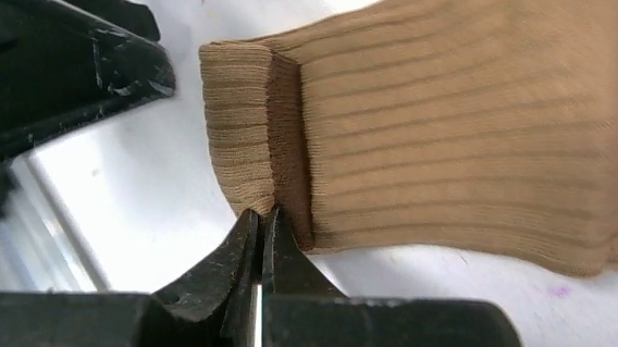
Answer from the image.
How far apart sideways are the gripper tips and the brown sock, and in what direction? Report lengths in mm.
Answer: 52 millimeters to the right
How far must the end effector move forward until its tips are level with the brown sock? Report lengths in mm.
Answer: around 9 millimeters
